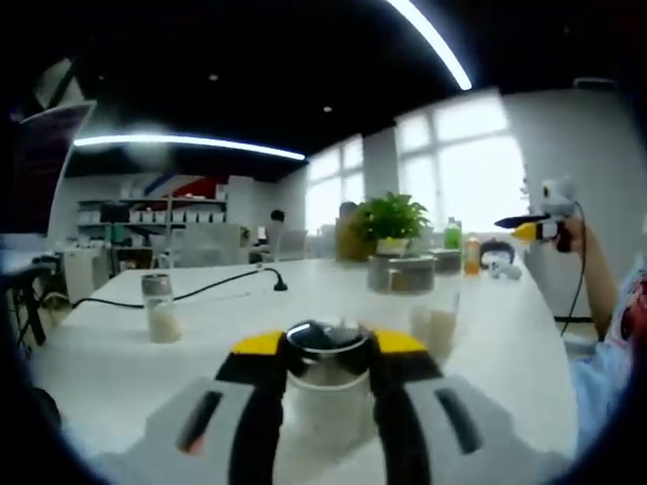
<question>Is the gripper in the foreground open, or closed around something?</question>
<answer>It looks closed around something.</answer>
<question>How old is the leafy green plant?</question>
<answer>The photo can't show that.</answer>
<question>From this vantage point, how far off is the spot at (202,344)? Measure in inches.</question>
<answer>8.5 in</answer>
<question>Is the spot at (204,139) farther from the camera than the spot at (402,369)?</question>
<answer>yes</answer>
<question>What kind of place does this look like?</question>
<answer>It looks like an office or lab with a dark ceiling, bright windows and strip lights.</answer>
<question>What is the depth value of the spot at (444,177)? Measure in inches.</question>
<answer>88.9 in</answer>
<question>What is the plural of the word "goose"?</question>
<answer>Geese.</answer>
